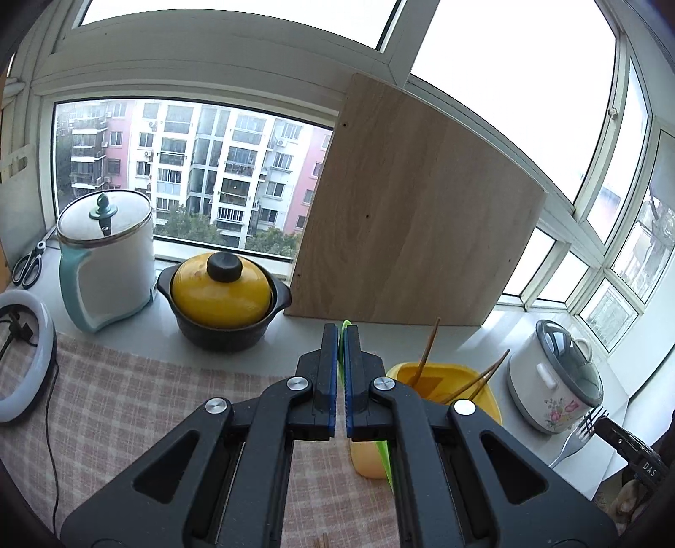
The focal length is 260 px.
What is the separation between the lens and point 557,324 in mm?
471

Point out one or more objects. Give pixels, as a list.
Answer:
- fork (580, 434)

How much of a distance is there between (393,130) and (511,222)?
360 millimetres

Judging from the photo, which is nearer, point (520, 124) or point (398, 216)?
point (398, 216)

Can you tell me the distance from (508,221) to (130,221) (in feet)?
2.28

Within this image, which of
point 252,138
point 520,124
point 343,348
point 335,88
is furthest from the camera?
point 520,124

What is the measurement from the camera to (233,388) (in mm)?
295

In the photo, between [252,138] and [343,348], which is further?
[252,138]

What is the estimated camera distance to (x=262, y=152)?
413 mm

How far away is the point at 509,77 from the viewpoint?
379 mm

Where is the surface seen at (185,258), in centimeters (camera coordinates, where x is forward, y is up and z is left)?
(43.6, 1.6, 29.1)

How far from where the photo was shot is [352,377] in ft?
0.28

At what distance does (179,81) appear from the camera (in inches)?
9.35

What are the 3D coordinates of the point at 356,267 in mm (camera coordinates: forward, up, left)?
(430, -1, -30)

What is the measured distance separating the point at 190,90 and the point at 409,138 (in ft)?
1.08

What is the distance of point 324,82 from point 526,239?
22.84 inches

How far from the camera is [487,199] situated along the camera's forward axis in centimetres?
43.6

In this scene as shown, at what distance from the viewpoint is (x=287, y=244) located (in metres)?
0.53
